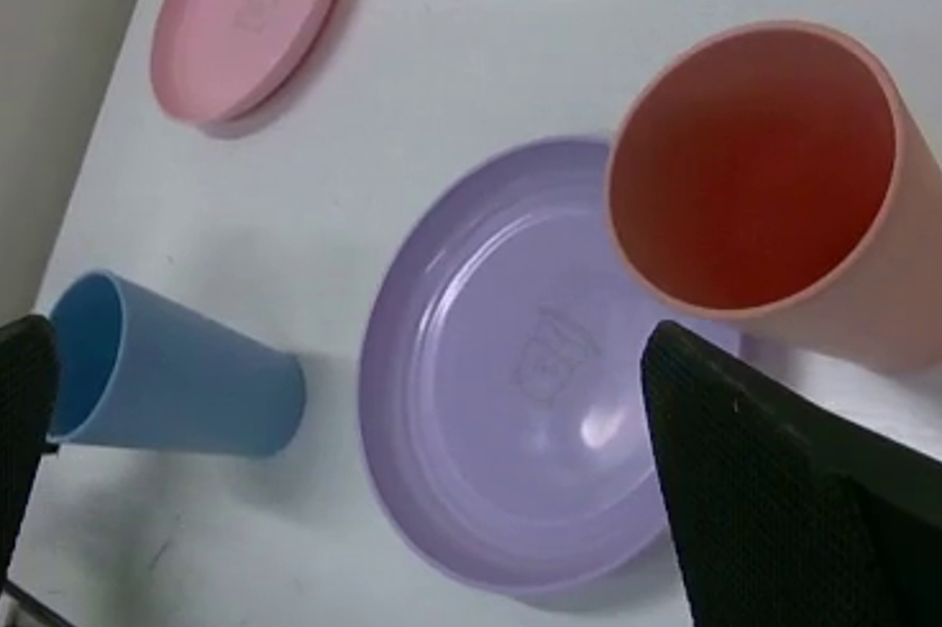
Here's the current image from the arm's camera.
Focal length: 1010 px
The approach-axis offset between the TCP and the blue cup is 166 millimetres.
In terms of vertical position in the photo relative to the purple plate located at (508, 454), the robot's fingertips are further up.
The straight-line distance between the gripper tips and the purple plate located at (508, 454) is 318 millimetres.
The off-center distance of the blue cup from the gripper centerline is 102 millimetres to the left.
